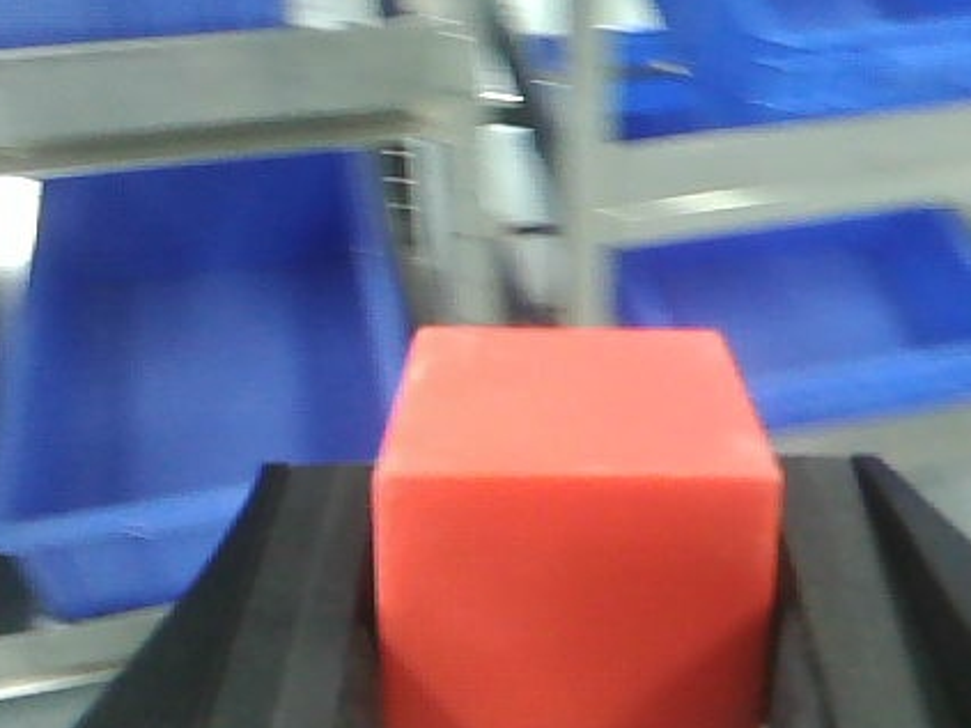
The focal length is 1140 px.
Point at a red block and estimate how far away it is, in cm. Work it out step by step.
Location: (579, 481)
Edges: (377, 566), (774, 566)
Size in the image = 774 - 377 = 397 px
True size ≈ 3.3 cm
Distance from the camera = focal length * true size / size in the image = 1140 * 3.3 / 397 = 9.5 cm
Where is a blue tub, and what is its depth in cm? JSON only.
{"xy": [207, 327], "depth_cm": 136.8}
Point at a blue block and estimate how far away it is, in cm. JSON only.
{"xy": [880, 313], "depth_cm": 125.5}
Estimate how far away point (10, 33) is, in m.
0.810
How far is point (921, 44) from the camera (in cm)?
101.7
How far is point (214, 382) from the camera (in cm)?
132.9
